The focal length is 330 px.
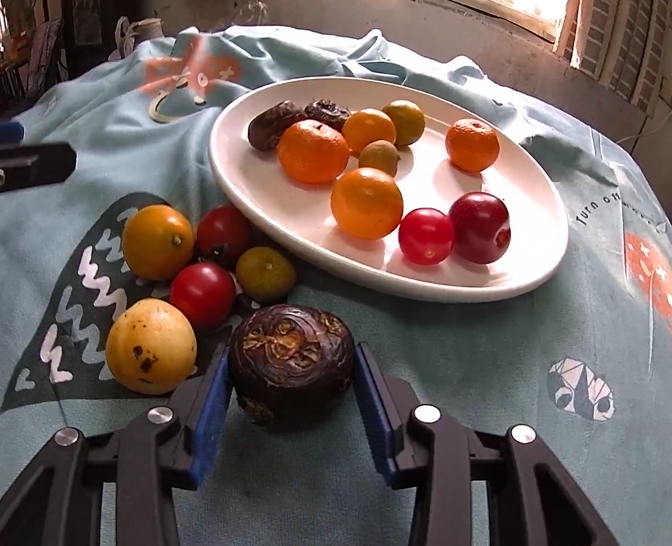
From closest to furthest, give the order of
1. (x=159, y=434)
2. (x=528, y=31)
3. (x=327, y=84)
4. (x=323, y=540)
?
(x=159, y=434) → (x=323, y=540) → (x=327, y=84) → (x=528, y=31)

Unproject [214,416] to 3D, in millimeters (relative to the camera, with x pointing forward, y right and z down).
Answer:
(84, -34, 41)

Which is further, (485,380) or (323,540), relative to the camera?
(485,380)

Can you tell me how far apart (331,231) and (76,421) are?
0.162 m

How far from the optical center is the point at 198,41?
301mm

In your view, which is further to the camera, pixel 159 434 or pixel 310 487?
pixel 310 487

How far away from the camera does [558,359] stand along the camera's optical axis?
0.495 feet

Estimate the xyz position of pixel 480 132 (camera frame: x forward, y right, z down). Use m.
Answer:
(0.228, 0.117, -0.108)

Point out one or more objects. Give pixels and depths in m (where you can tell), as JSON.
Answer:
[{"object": "dark water chestnut", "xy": [292, 361]}, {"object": "white oval plate", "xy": [506, 282]}, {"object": "green citrus", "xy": [266, 274], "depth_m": 0.142}, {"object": "yellow fruit", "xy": [151, 354], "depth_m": 0.101}]

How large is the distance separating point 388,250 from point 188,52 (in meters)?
0.359

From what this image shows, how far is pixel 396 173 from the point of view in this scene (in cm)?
23.3

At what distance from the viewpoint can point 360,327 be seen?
14.1 centimetres

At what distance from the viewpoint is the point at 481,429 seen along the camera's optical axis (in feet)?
0.411

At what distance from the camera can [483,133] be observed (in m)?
0.228

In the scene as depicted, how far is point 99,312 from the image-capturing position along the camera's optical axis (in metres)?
0.138

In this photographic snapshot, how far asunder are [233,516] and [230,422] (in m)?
0.039

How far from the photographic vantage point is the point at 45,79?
1.028m

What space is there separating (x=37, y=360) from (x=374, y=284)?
0.167m
